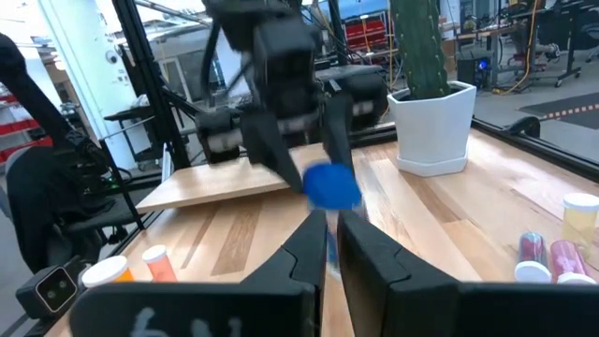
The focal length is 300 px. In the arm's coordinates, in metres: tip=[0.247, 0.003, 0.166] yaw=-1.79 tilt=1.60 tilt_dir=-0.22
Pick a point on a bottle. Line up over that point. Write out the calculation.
Bottle: at (154, 256)
Going straight down, the gripper lands: below the picture
Gap right in the picture ≈ -0.222 m
Gap up in the picture ≈ 0.217 m
Picture right, in the arm's axes = (cos(yaw), sin(yaw)) = (cos(-1.79), sin(-1.79)) = (-0.217, -0.976)
Picture up, in the arm's axes = (-sin(yaw), cos(yaw)) = (0.976, -0.217)
Move = gap right × picture right + gap up × picture up = -0.222 × (-0.217, -0.976) + 0.217 × (0.976, -0.217) = (0.260, 0.170) m
New position = tip + move = (0.247, 0.003) + (0.260, 0.170) = (0.507, 0.173) m
Distance to move = √(0.260² + 0.170²) = 0.311 m
Lined up before moving (within 0.02 m)? 0.311 ≥ 0.02, so no
